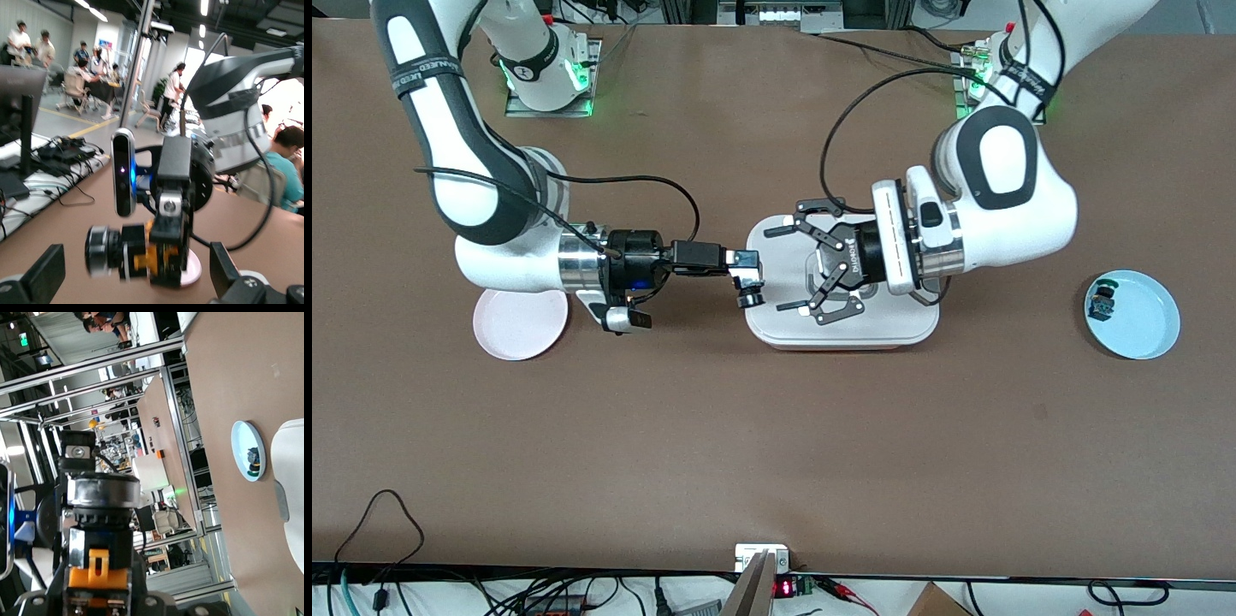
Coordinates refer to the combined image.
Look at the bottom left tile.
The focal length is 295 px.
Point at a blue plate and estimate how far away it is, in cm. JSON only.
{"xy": [248, 452], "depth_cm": 84.7}
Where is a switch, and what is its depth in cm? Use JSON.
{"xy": [98, 572], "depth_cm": 12.5}
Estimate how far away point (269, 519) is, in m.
0.85
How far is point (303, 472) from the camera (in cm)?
36.5
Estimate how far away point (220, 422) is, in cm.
108.6
